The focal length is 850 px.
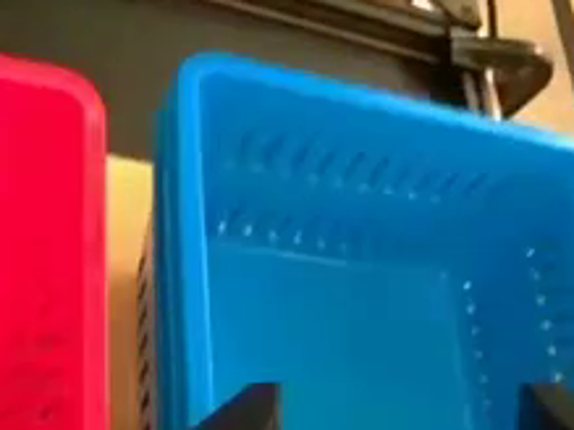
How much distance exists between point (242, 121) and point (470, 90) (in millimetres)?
354

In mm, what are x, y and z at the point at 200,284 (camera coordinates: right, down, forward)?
(-16, 14, 164)

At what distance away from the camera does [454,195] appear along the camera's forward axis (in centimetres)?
22.8

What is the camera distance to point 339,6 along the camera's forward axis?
50.1 centimetres

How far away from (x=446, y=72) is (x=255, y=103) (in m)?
0.360

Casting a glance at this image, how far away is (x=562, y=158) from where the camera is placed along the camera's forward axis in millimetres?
221

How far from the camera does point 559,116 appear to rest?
1968 millimetres

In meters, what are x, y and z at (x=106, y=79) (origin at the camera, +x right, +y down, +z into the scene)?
(-0.087, -0.065, 0.427)

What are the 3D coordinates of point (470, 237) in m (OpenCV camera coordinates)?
(0.053, 0.007, 0.242)

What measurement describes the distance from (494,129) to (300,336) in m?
0.075

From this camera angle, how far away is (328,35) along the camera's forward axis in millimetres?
509

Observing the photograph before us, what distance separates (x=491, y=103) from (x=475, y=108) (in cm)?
1.3

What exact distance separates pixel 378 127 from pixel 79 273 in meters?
0.081

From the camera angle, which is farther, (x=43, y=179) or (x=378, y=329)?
(x=378, y=329)

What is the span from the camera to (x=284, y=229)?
9.14 inches

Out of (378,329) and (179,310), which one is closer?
(179,310)

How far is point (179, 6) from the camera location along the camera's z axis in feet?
1.547

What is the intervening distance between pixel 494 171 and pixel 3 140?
120 millimetres

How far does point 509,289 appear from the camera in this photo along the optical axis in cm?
23.7

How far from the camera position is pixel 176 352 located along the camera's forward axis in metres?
0.159
